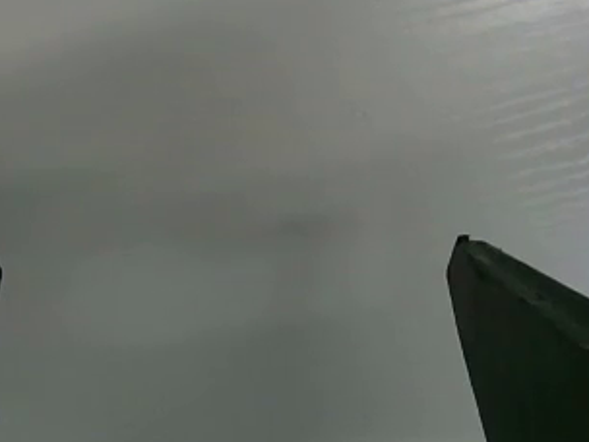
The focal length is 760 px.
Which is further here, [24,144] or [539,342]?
[24,144]

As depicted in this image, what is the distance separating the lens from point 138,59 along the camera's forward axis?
203 mm

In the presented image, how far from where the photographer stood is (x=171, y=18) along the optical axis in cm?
20.0

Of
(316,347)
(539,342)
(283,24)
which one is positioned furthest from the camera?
(316,347)

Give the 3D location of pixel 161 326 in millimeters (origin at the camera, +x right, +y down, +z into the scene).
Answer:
(-39, 30, 221)

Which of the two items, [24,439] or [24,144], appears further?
[24,439]

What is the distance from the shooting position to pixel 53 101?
20.8cm

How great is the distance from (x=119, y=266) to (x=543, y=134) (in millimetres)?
122

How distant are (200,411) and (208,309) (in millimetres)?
32

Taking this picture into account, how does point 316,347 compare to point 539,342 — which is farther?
point 316,347

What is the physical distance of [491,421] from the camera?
133mm

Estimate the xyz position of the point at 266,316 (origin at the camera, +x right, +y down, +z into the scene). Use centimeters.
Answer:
(-0.8, 2.7, 21.8)

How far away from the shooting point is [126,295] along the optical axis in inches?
8.63

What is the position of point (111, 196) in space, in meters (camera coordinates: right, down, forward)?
(-0.052, -0.007, 0.213)

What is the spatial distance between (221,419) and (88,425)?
41 mm

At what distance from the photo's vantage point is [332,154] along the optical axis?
20.5 centimetres

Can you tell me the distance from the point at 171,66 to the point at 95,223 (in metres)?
0.050

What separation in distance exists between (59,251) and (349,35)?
4.04 inches

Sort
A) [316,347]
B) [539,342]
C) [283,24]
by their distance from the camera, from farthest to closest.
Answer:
[316,347], [283,24], [539,342]

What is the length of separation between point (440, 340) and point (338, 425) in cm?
3.9

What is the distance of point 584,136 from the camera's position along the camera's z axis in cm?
19.8

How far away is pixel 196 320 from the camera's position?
0.220 m

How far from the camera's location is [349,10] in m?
0.195
